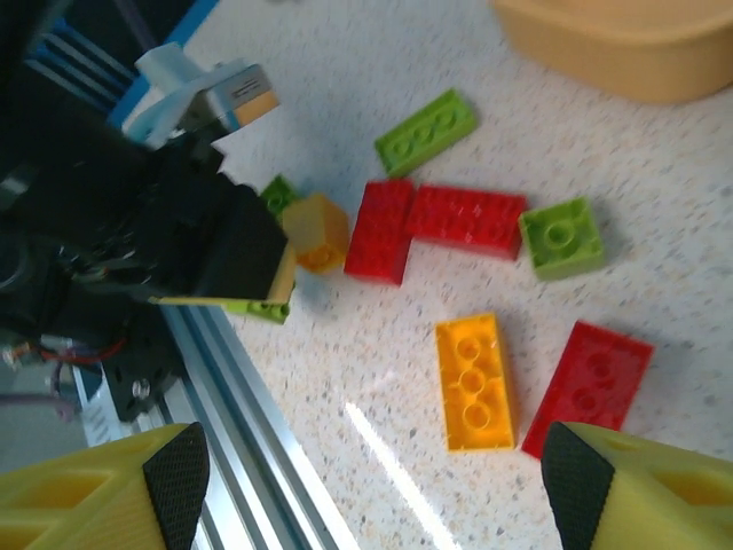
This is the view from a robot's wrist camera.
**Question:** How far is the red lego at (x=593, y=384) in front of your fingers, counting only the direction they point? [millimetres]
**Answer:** about 82 millimetres

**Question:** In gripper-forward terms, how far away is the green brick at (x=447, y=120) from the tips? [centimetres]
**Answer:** about 23 centimetres

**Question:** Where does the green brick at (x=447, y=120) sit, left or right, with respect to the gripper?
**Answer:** right

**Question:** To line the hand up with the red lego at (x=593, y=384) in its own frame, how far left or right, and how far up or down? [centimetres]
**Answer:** 9 centimetres to the right, 5 centimetres down

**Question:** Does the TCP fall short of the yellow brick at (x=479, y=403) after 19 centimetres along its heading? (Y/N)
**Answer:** N

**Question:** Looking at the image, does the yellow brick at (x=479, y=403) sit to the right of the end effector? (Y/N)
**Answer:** Y

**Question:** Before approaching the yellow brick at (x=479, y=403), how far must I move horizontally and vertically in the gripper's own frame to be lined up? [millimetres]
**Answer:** 50 millimetres to the right, 73 millimetres down

